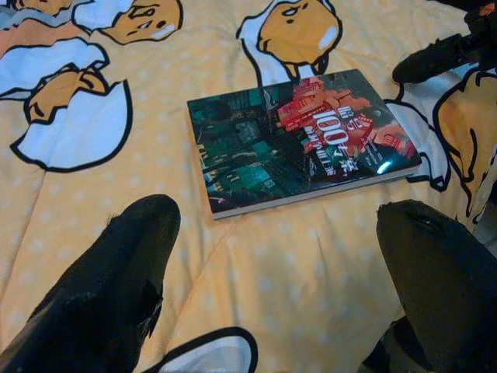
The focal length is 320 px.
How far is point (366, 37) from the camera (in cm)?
40.9
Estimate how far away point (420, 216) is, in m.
0.08
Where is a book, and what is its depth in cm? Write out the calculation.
Location: (285, 143)
Edge pixels: (200, 160), (395, 118)
Size in the image = √((395 − 200)² + (160 − 118)²) = 199 px
True size ≈ 20.0 cm
Depth = focal length × true size / size in the image = 320 × 20.0 / 199 = 32.2 cm
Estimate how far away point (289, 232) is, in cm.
27.0
